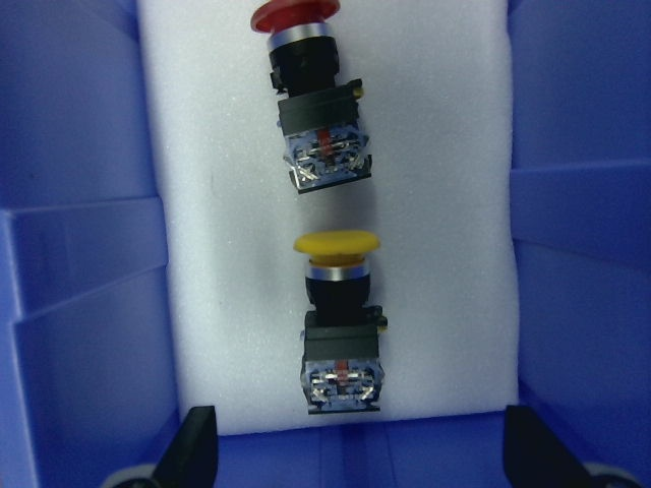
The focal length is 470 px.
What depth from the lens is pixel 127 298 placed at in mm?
190

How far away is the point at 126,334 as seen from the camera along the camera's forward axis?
188 mm

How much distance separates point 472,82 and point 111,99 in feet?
0.521

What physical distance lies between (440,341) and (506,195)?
7.8 centimetres

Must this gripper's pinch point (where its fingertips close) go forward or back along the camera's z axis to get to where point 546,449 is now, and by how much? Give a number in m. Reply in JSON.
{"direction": "back", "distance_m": 0.042}

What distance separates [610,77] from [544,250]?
76 millimetres

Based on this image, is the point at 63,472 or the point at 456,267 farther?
the point at 456,267

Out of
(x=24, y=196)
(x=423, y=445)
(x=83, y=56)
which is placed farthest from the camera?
(x=423, y=445)

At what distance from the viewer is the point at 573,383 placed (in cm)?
18.4

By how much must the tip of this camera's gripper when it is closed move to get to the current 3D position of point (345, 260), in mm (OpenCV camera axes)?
(-5, -51, 45)

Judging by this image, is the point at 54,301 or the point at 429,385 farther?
the point at 429,385

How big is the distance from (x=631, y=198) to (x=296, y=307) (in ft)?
0.486

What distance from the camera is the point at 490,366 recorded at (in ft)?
0.772

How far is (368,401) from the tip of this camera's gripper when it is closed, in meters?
0.052

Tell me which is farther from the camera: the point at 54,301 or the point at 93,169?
the point at 93,169

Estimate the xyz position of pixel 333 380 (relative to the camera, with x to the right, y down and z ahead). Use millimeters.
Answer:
(2, 59, 207)

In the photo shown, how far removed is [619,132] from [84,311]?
7.12 inches

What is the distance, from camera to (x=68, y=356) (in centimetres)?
14.9

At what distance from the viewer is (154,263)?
0.702ft

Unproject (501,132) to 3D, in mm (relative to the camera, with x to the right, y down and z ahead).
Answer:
(82, -54, 223)

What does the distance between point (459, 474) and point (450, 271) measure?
90mm

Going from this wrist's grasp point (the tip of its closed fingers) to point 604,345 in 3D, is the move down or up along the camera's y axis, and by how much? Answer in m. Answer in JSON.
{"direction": "up", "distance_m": 0.024}

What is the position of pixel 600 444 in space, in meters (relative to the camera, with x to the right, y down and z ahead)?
(0.096, 0.070, 0.166)

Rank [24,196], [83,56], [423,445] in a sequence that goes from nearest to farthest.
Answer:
[24,196]
[83,56]
[423,445]

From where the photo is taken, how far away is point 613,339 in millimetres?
154

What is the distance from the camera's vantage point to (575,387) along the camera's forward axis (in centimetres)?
18.2

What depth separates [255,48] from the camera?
8.63 inches
